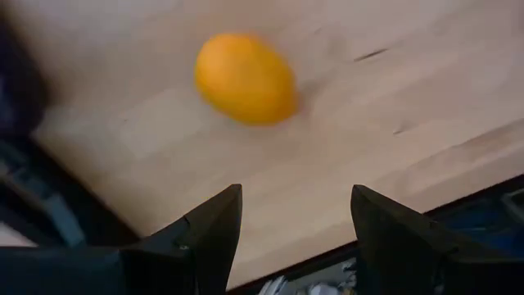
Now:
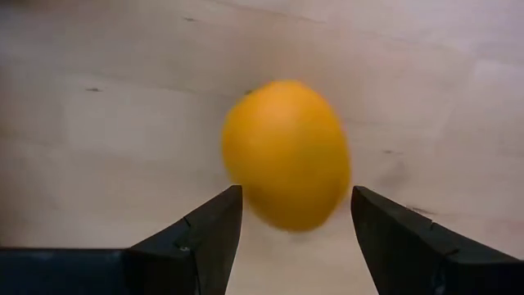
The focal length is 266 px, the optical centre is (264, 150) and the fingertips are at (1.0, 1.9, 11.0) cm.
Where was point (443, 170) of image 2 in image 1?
[363, 17]
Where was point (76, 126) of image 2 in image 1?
[134, 145]
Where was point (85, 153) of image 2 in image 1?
[149, 157]
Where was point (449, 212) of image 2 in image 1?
[390, 43]
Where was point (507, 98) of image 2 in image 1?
out of view
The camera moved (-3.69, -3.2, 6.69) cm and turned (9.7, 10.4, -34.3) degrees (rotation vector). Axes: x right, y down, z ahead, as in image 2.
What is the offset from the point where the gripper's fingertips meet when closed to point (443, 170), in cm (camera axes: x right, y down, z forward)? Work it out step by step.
In image 1: (363, 17)
Lens distortion: small
With the camera's turn undone = (363, 17) rotated by (-9.7, -10.4, 34.3) degrees = (348, 129)
Shift in x = 348 - 443 = -95 px
Pixels from centre = 348 - 264 = 84 px
Depth = (focal length × move right - pixels from centre × move ahead) / shift = (266 × (-3.69) - 84 × 6.69) / (-95) = (-981.54 - 561.96) / (-95) = -1543.5 / (-95) = 16.2 cm
Right of the camera = (x - centre x) × depth / focal length = (443 - 264) × 16.2 / 266 = 10.9 cm
Down from the camera = (y - centre y) × depth / focal length = (170 - 150) × 16.2 / 266 = 1.2 cm
From the fingertips = (right, down, depth) - fingertips = (10.9, 1.2, 16.2) - (1.0, 1.9, 11.0) = (9.9, -0.7, 5.2) cm
Between the fingers? no
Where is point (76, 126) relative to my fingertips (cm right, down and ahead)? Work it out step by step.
In image 1: (134, 145)
Lens distortion: small
With the camera's turn undone = (134, 145) rotated by (-9.7, -10.4, 34.3) degrees = (88, 95)
Shift in y = 95 - 126 = -31 px
Pixels from centre = 95 - 150 = -55 px
Depth = (focal length × move down - pixels from centre × move ahead) / shift = (266 × (-3.2) - (-55) × 6.69) / (-31) = (-851.2 - (-367.95)) / (-31) = -483.25 / (-31) = 15.6 cm
Right of the camera ≈ -11.2 cm
Down from the camera ≈ -1.4 cm
From the fingertips = (right, down, depth) - fingertips = (-11.2, -1.4, 15.6) - (1.0, 1.9, 11.0) = (-12.2, -3.3, 4.6) cm
Between the fingers? no
